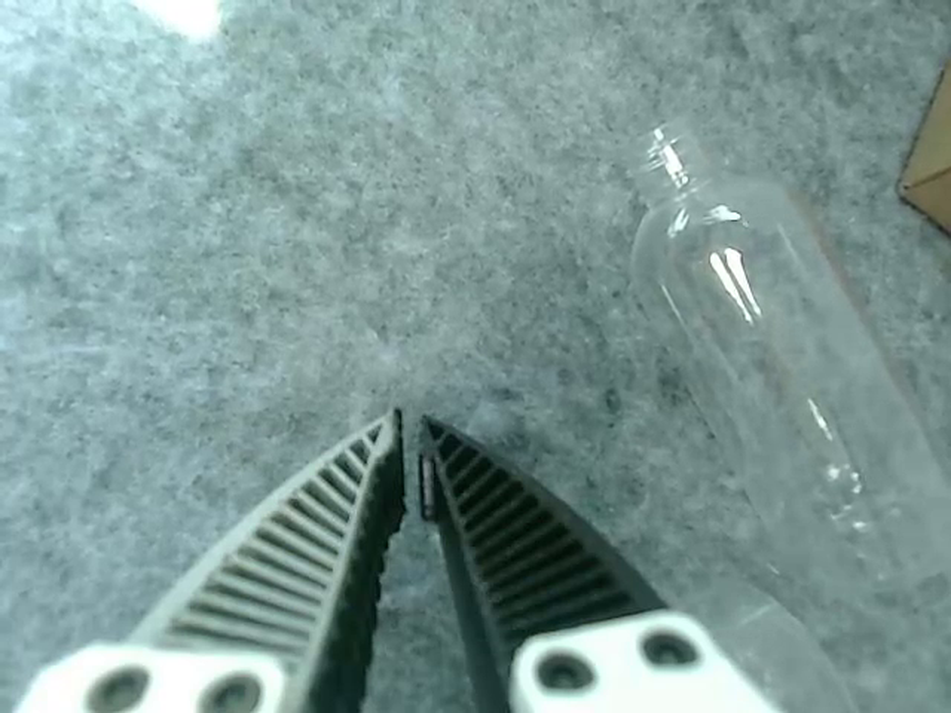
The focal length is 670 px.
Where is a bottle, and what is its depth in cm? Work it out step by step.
Pixel: (794, 386)
Edges: (660, 127), (894, 581)
Size in the image = √((894 − 660)² + (581 − 127)²) = 511 px
True size ≈ 12.6 cm
Depth = focal length × true size / size in the image = 670 × 12.6 / 511 = 16.5 cm
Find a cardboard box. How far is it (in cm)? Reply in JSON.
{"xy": [926, 181], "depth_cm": 17.7}
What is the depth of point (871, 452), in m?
0.169
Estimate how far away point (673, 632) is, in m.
0.077
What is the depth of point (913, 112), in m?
0.190
